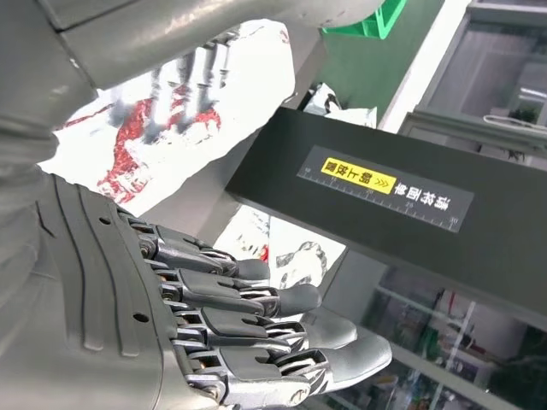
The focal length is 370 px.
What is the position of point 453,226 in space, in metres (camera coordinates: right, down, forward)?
(0.197, 0.024, 0.389)

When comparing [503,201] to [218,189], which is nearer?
[503,201]

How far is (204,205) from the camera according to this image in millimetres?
517

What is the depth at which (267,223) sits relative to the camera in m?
0.613

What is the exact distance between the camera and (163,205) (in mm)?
462

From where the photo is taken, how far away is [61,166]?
13.66 inches

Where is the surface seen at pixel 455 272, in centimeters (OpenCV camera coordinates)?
(19.1, 7.0, 37.0)

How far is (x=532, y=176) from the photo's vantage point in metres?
0.374

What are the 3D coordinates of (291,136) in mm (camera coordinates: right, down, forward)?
(27, -99, 532)

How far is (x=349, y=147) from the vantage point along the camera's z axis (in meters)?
0.485

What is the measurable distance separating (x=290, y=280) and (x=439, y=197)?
1.034 ft

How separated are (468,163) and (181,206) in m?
0.354

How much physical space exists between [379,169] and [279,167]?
138mm

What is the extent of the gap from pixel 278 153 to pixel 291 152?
0.021m

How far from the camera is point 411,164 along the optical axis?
43.9cm

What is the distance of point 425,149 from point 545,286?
0.198 metres

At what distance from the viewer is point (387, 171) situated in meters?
0.448

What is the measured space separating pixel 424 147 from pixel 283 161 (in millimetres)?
189

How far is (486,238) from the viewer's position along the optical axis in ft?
1.212

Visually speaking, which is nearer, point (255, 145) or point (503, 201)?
point (503, 201)

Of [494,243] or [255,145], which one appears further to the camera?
[255,145]
